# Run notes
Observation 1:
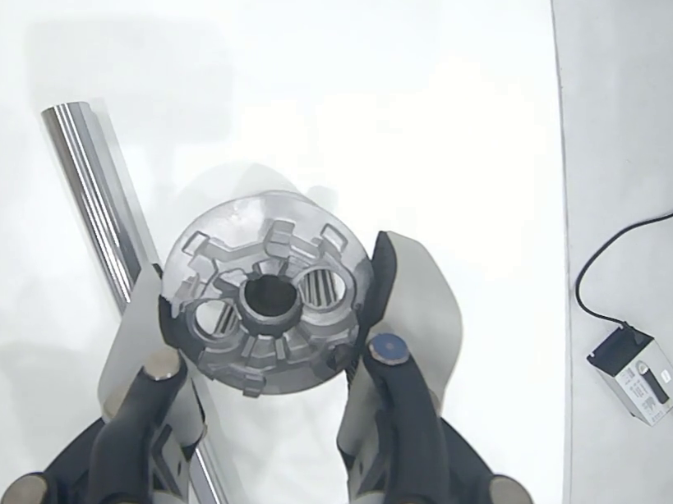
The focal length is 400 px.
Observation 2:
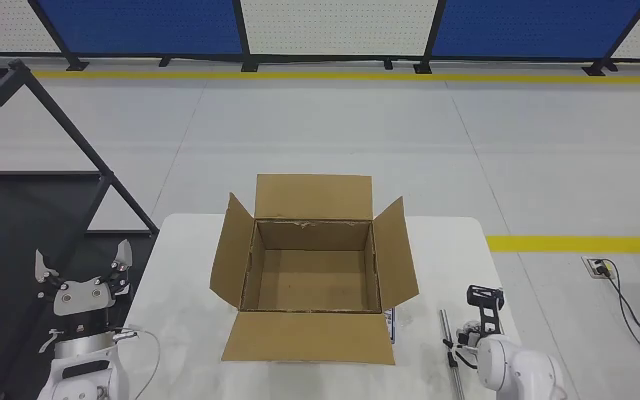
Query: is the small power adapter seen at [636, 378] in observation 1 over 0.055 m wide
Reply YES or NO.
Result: YES
